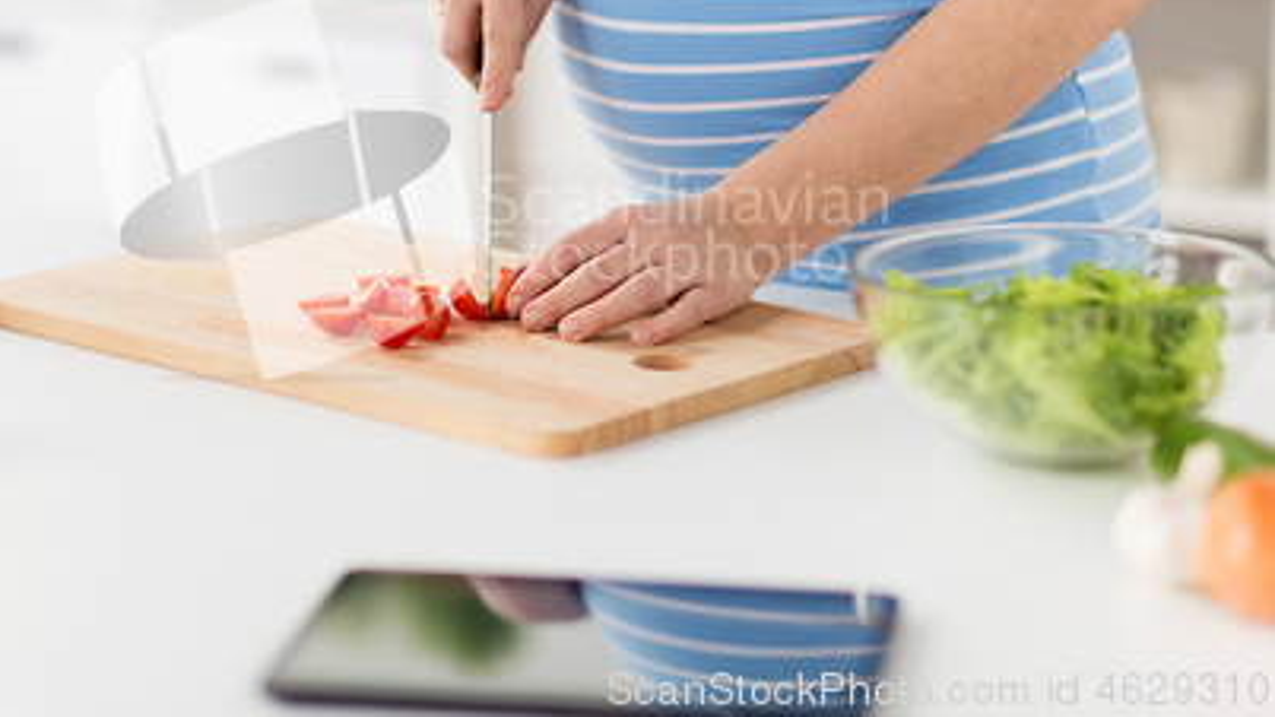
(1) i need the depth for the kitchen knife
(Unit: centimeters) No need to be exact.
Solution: Roughly 140 centimetres.
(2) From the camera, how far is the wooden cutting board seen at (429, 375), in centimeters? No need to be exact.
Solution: Roughly 128 centimetres.
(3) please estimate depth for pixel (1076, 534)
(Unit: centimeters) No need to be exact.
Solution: Roughly 112 centimetres.
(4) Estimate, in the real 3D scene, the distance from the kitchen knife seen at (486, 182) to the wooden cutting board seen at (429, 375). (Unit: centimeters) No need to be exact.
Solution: Roughly 16 centimetres.
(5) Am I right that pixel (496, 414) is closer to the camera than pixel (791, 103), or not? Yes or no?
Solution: Yes.
